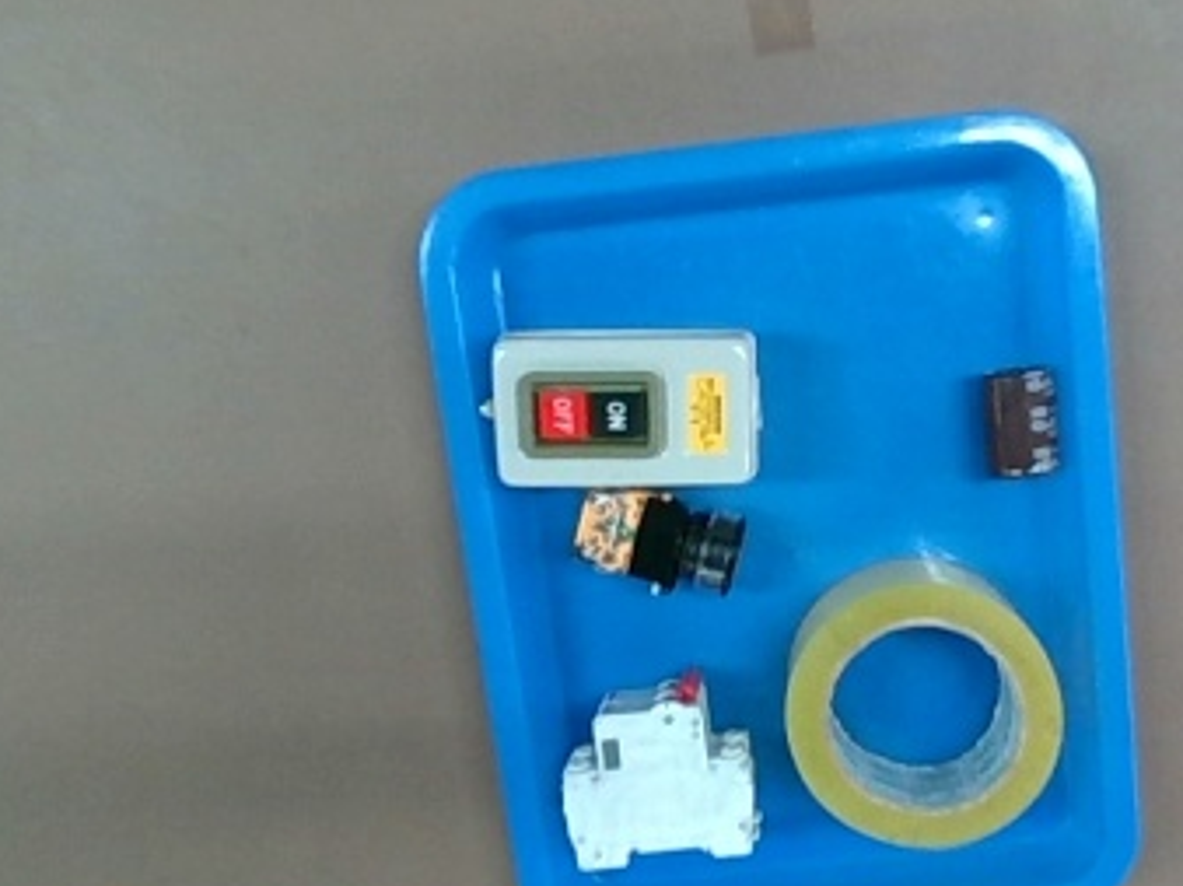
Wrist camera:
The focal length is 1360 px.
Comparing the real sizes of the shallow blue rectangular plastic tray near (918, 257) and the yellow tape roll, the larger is the shallow blue rectangular plastic tray.
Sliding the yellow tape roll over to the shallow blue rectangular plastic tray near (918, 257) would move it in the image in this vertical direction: up.
